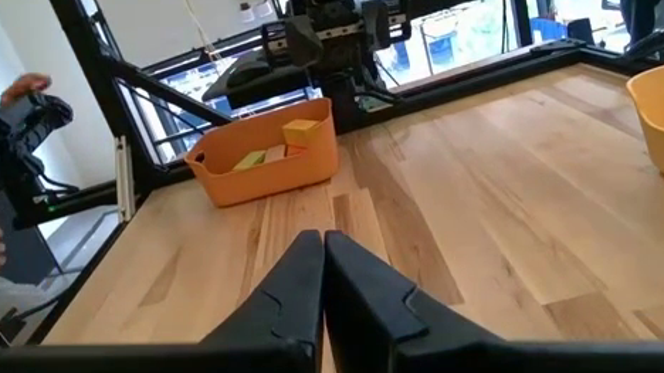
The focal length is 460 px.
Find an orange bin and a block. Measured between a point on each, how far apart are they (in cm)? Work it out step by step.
Orange bin: pixel (253, 134), depth ≈ 71.1 cm
Block: pixel (297, 128), depth ≈ 63.9 cm
Difference across the image ≈ 6.5 cm
Depth difference = 71.1 - 63.9 = 7.2 cm
Straight-line distance = √(difference across the image² + depth difference²) = √(6.5² + 7.2²) = 9.7 cm
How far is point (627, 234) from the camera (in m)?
0.342
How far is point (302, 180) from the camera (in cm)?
60.2
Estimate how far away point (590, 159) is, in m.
0.451
